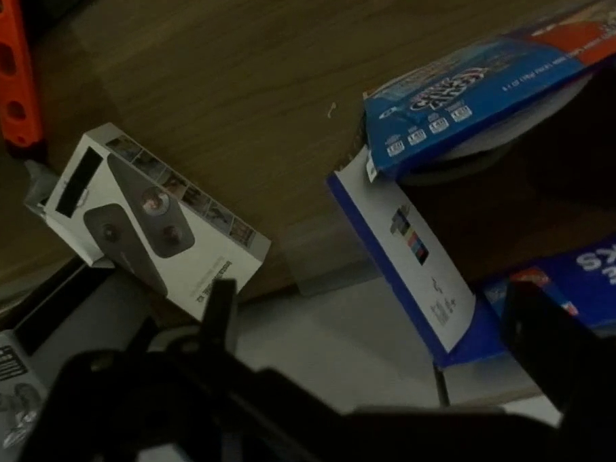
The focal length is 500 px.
Work out how far the point at [9, 304] is from the camera's viewpoint. Answer: 0.520 m
How much depth separates the point at [280, 379] from the point at [480, 74]? Answer: 0.238 m
what depth is the point at [146, 289] at Answer: 0.628 m
Please tell me the depth of the point at [70, 187] as seen from the camera. Answer: 0.522 m
